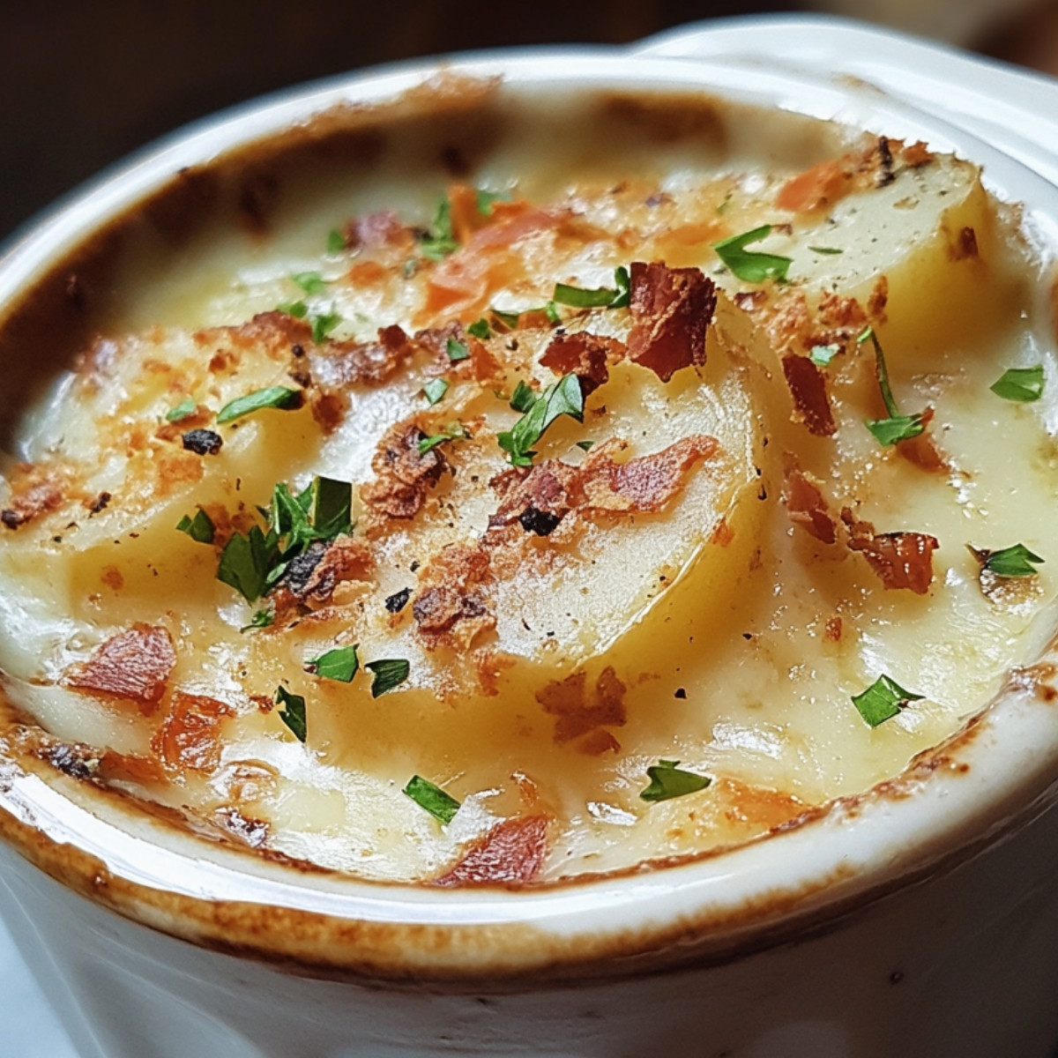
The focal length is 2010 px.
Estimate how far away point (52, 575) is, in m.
0.238
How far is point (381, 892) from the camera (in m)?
0.191
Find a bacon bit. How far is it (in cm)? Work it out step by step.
Pixel: (639, 475)
Opposite edges: (584, 492), (715, 450)
Apparent size = √((715 − 584)² + (492 − 450)²) = 138 px
True size ≈ 1.5 cm
Distance = focal length × true size / apparent size = 2010 × 1.5 / 138 = 21.8 cm
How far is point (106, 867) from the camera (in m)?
0.195
